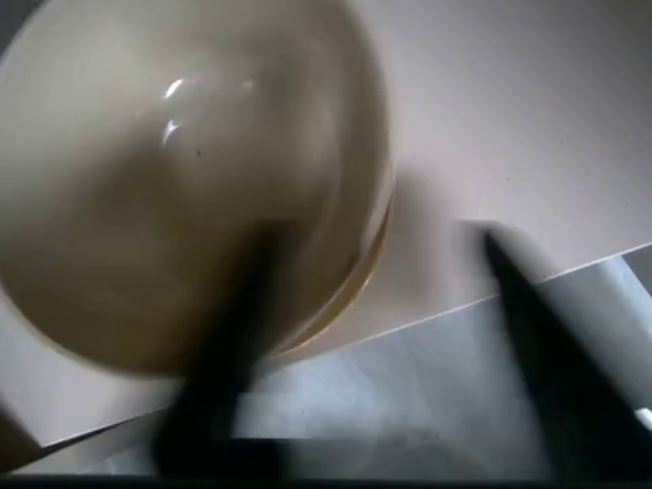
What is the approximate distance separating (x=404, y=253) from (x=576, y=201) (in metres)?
0.074

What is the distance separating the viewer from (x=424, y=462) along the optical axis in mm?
599

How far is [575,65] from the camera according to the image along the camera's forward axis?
0.180 metres

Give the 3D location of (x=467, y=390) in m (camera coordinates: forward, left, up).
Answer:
(0.579, -0.187, -0.191)

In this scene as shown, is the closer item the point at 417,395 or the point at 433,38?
the point at 433,38

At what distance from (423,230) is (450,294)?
0.100ft

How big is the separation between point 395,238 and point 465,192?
0.037 metres

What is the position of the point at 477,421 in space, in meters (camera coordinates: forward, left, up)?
(0.573, -0.197, -0.231)

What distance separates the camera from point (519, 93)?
187 millimetres

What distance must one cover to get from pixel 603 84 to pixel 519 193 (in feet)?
0.177

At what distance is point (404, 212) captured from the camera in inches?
7.98

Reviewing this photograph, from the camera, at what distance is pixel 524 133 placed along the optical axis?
0.185m

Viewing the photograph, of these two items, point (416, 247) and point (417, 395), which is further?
point (417, 395)

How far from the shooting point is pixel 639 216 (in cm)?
16.7

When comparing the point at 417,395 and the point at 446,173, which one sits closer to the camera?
the point at 446,173

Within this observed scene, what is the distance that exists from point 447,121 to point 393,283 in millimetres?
76

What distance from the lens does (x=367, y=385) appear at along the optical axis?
2.037 feet

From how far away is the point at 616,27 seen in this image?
175mm

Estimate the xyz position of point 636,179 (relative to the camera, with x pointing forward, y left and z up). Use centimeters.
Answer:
(16.9, -12.1, 2.5)

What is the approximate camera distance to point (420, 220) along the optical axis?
7.85 inches

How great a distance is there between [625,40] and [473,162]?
7.5cm
